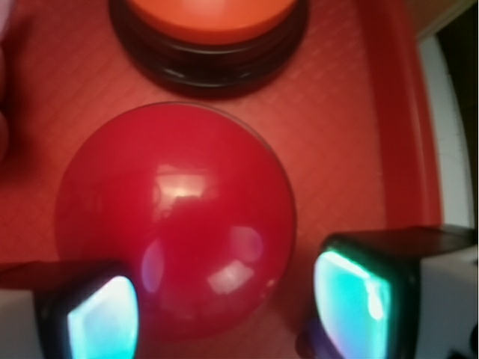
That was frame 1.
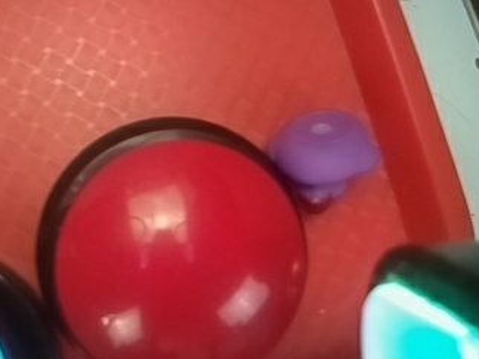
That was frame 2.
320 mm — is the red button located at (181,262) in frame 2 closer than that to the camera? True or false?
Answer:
true
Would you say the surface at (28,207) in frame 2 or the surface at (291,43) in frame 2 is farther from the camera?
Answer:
The surface at (291,43) in frame 2, by depth.
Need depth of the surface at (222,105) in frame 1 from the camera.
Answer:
About 108 mm from the camera.
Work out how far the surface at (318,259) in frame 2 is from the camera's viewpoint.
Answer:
Close to 182 mm.
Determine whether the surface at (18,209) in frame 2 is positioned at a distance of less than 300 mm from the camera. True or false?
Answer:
true
